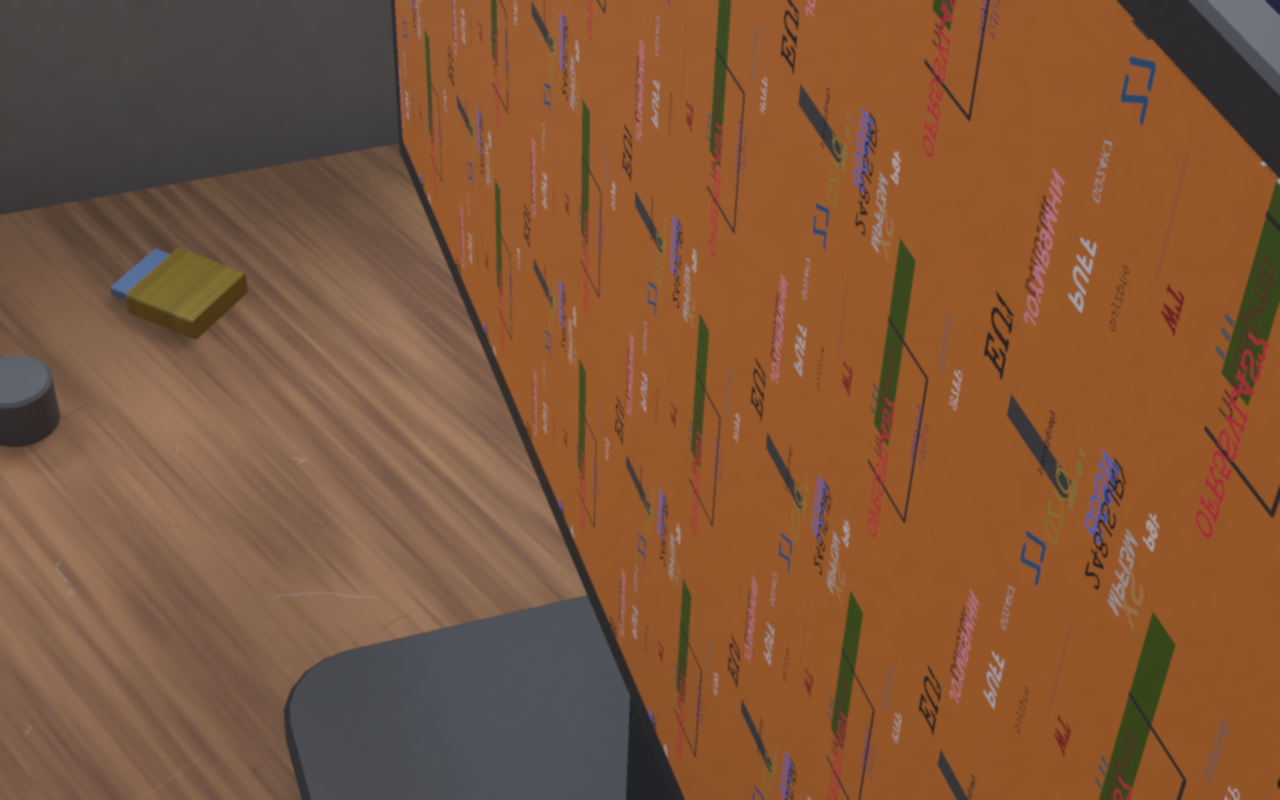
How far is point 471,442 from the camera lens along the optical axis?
754 mm

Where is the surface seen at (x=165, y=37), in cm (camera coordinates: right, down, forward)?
(-18.2, -13.9, 81.5)

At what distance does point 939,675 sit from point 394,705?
34.2cm

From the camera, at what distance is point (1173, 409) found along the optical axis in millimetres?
249

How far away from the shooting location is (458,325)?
2.626ft

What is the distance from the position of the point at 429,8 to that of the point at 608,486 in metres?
0.176

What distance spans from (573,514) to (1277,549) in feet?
1.155

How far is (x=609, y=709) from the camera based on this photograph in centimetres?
65.4

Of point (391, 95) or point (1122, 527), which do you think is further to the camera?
point (391, 95)

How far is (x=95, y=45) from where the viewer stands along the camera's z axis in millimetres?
807

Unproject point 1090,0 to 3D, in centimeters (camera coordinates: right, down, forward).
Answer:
(5.3, -4.7, 24.9)

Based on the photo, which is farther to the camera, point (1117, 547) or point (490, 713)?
point (490, 713)

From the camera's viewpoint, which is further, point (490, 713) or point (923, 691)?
point (490, 713)

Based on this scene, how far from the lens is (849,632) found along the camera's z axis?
1.232ft

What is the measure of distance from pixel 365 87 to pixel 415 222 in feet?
0.203

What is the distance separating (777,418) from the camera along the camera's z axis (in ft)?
1.281

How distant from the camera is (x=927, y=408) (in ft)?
1.053
